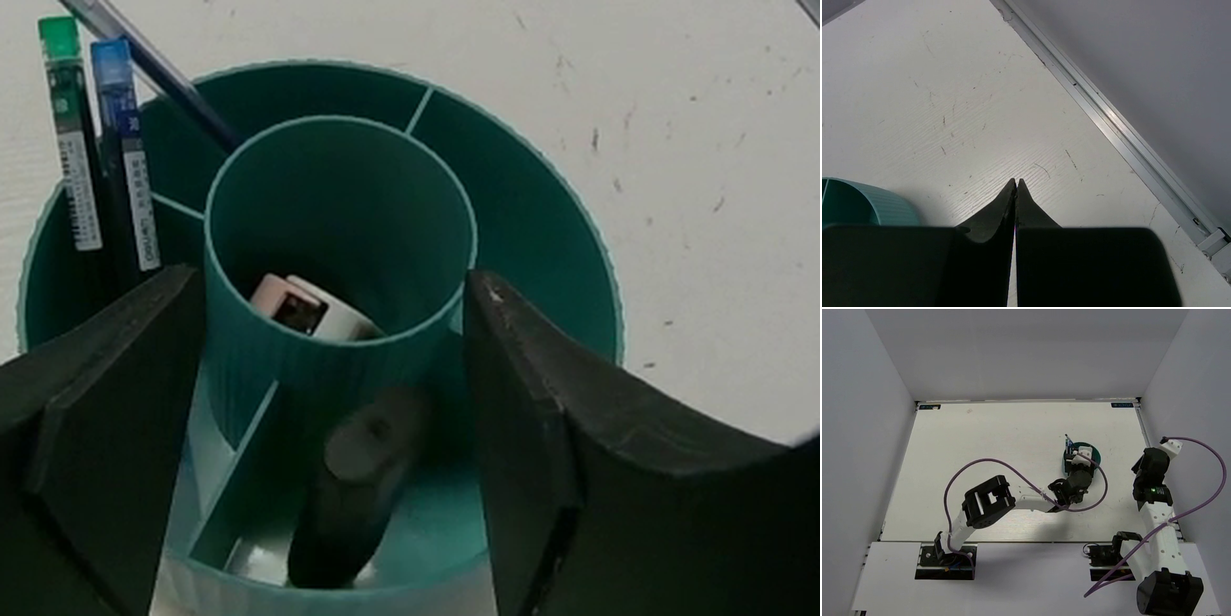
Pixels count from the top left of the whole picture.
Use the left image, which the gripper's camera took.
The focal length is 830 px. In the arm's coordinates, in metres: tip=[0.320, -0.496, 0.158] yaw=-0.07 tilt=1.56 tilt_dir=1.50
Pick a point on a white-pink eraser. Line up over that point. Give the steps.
White-pink eraser: pixel (313, 305)
Where the gripper would land: (303, 376)
Gap right in the picture ≈ 0.002 m
Gap up in the picture ≈ 0.025 m
Picture right, in the arm's axes = (cos(yaw), sin(yaw)) = (cos(-0.07), sin(-0.07)) = (0.998, -0.070)
Picture up, in the arm's axes = (-sin(yaw), cos(yaw)) = (0.070, 0.998)
Move = gap right · picture right + gap up · picture up = 0.002 · (0.998, -0.070) + 0.025 · (0.070, 0.998) = (0.004, 0.025) m
Goal = tip + move = (0.320, -0.496) + (0.004, 0.025) = (0.324, -0.471) m
Length of the move = √(0.004² + 0.025²) = 0.025 m
Lined up to begin with (within 0.02 m)? 0.025 ≥ 0.02, so no
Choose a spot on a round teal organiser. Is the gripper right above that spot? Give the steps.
Round teal organiser: pixel (545, 230)
Where the gripper would land: (303, 376)
Gap right in the picture ≈ 0.070 m
Gap up in the picture ≈ 0.062 m
Picture right, in the arm's axes = (cos(yaw), sin(yaw)) = (cos(-0.07), sin(-0.07)) = (0.998, -0.070)
Picture up, in the arm's axes = (-sin(yaw), cos(yaw)) = (0.070, 0.998)
Move = gap right · picture right + gap up · picture up = 0.070 · (0.998, -0.070) + 0.062 · (0.070, 0.998) = (0.074, 0.057) m
Goal = tip + move = (0.320, -0.496) + (0.074, 0.057) = (0.394, -0.439) m
Length of the move = √(0.074² + 0.057²) = 0.093 m
Lined up (within 0.02 m)? 0.093 ≥ 0.02, so no
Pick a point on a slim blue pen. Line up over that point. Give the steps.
Slim blue pen: pixel (114, 27)
Where the gripper would land: (303, 376)
Gap right in the picture ≈ -0.055 m
Gap up in the picture ≈ 0.080 m
Picture right, in the arm's axes = (cos(yaw), sin(yaw)) = (cos(-0.07), sin(-0.07)) = (0.998, -0.070)
Picture up, in the arm's axes = (-sin(yaw), cos(yaw)) = (0.070, 0.998)
Move = gap right · picture right + gap up · picture up = -0.055 · (0.998, -0.070) + 0.080 · (0.070, 0.998) = (-0.049, 0.084) m
Goal = tip + move = (0.320, -0.496) + (-0.049, 0.084) = (0.271, -0.412) m
Length of the move = √((-0.049)² + 0.084²) = 0.097 m
Lined up to begin with (within 0.02 m)? 0.097 ≥ 0.02, so no
